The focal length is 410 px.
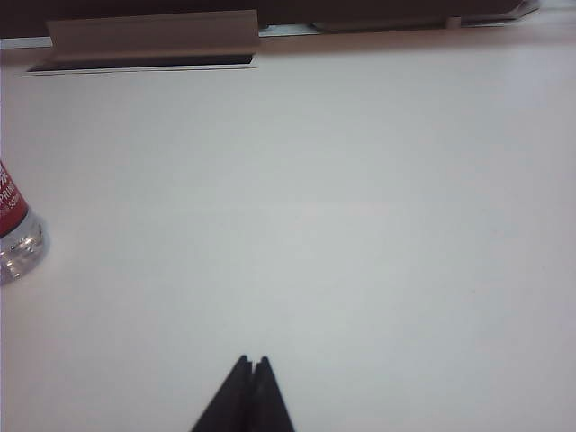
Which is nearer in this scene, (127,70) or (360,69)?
(360,69)

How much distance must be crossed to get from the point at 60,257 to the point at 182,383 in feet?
0.509

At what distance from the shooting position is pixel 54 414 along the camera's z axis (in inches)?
8.40

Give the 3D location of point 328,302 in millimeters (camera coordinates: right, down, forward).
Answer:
(22, 55, 258)

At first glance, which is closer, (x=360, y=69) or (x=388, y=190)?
(x=388, y=190)

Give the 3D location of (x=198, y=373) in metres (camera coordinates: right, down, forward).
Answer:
(-0.052, 0.087, 0.226)

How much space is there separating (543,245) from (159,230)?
0.923ft

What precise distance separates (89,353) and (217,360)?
0.253ft

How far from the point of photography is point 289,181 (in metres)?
0.368

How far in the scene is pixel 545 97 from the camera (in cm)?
46.1

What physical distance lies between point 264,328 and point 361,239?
0.100 metres

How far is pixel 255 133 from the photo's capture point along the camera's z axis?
44.4 cm

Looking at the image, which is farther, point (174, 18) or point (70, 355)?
point (174, 18)

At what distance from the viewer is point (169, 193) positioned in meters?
0.365

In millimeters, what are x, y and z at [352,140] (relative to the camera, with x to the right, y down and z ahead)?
(60, -75, 416)

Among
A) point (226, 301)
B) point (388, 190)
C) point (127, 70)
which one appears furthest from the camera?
point (127, 70)

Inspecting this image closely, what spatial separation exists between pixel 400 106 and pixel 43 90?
0.503 meters

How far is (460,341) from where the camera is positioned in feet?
0.754

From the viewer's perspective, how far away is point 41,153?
44.3 cm

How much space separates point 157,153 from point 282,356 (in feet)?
0.908

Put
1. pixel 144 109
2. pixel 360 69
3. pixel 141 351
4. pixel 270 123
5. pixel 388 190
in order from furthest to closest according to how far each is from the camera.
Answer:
pixel 360 69
pixel 144 109
pixel 270 123
pixel 388 190
pixel 141 351

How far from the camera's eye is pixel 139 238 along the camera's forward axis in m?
0.320

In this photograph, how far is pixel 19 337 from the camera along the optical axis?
9.96 inches
